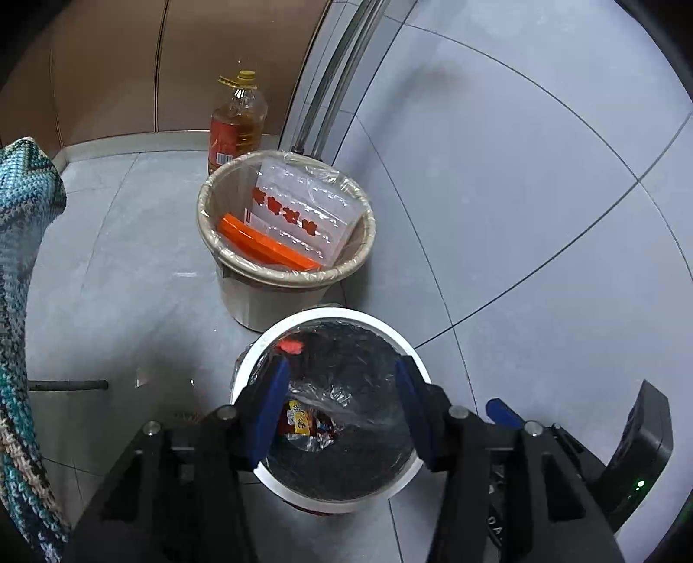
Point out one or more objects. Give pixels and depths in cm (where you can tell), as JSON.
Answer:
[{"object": "clear bag", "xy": [329, 394]}, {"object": "white bin", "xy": [334, 314], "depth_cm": 32.5}, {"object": "zigzag cloth", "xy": [22, 260]}, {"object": "beige lined bin", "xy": [286, 221], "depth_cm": 38.9}, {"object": "oil bottle", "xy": [238, 121], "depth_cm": 54.2}, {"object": "brown snack wrapper", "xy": [303, 422], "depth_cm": 38.3}]

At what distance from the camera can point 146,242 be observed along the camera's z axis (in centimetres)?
52.8

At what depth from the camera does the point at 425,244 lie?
15.37 inches

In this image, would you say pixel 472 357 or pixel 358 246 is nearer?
pixel 472 357

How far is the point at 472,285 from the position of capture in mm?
306

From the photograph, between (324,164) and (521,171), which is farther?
(324,164)

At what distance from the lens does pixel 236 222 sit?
371 millimetres

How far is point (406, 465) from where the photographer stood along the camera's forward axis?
26.6 cm

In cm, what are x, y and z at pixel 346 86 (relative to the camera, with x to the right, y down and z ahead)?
(0.5, -32.8, 33.3)

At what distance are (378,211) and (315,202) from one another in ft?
0.51

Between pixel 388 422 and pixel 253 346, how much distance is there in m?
0.23

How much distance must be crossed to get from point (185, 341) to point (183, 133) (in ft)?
2.25

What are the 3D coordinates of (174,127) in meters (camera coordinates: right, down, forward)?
(-0.554, -0.540, 0.615)

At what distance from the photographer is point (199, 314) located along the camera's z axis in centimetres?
51.0

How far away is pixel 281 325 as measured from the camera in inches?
11.55

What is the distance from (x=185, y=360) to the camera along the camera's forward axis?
45.2 centimetres

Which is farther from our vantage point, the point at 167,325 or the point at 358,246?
the point at 167,325

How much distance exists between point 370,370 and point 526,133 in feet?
1.26
